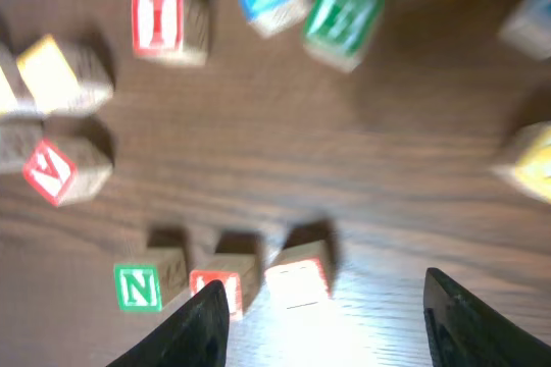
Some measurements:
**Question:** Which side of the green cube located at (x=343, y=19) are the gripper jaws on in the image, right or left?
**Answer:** left

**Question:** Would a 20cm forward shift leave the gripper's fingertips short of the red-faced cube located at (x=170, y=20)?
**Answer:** no

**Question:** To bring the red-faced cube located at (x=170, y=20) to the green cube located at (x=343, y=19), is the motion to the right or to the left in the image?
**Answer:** right

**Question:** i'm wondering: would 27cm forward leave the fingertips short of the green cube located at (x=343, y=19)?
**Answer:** no

